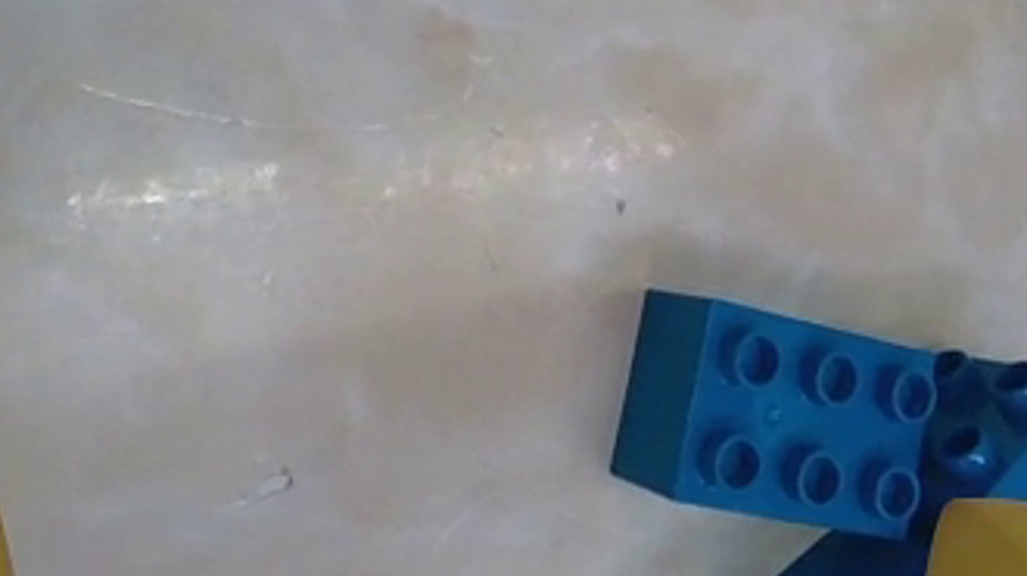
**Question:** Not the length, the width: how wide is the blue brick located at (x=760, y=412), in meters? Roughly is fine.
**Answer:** Around 0.03 meters.

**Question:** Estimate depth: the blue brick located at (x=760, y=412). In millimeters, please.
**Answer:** Around 194 millimeters.

